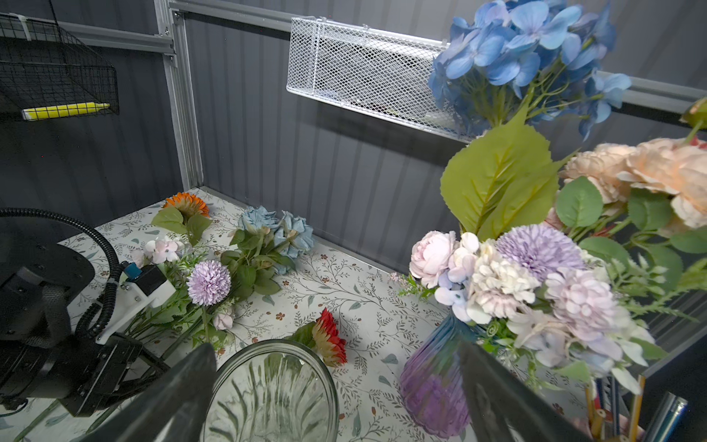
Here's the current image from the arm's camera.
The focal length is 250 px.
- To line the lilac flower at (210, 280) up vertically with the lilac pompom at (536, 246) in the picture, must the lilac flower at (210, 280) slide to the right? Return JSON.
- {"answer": "yes"}
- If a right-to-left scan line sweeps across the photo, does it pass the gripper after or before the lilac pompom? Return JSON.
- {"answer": "after"}
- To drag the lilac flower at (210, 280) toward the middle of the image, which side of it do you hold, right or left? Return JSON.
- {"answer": "right"}
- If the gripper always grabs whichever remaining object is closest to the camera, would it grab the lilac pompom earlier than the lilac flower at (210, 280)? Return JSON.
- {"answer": "yes"}
